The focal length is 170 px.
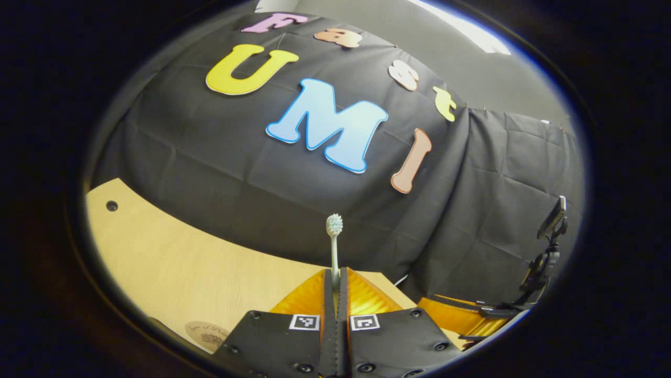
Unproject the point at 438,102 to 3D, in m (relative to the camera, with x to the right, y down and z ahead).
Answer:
(0.609, -0.611, 0.716)

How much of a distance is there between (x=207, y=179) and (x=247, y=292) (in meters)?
0.431

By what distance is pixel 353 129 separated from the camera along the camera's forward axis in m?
0.610

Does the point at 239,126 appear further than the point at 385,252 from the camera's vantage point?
No

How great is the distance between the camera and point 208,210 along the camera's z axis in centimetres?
46.8

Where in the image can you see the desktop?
(178, 262)

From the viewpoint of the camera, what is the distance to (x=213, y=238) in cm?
38.5

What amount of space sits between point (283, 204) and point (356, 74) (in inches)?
28.13

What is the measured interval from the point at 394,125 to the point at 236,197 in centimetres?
71.9

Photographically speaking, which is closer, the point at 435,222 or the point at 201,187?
the point at 201,187

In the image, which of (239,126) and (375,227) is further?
(375,227)

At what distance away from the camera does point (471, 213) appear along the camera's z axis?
26.78 inches

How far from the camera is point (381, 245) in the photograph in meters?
0.733

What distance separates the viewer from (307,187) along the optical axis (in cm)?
60.8

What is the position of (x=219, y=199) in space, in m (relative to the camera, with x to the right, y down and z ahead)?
(-0.402, 0.024, 0.484)

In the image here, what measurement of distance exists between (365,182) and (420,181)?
31.2 centimetres

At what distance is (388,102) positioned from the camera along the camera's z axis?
63.9cm

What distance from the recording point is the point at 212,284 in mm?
221

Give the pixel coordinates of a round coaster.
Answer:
(206, 332)
